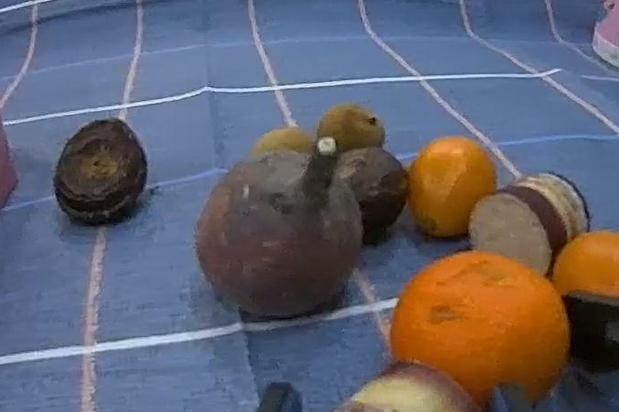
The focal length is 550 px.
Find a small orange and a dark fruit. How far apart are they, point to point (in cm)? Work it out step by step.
Small orange: pixel (481, 319), depth ≈ 12.7 cm
Dark fruit: pixel (99, 181), depth ≈ 18.6 cm
Difference across the image ≈ 13.8 cm
Depth difference = 18.6 − 12.7 = 5.9 cm
Total distance = √(difference across the image² + depth difference²) = √(13.8² + 5.9²) = 15.0 cm
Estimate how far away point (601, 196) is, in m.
0.238
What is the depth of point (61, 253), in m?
0.176
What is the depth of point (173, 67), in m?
0.325
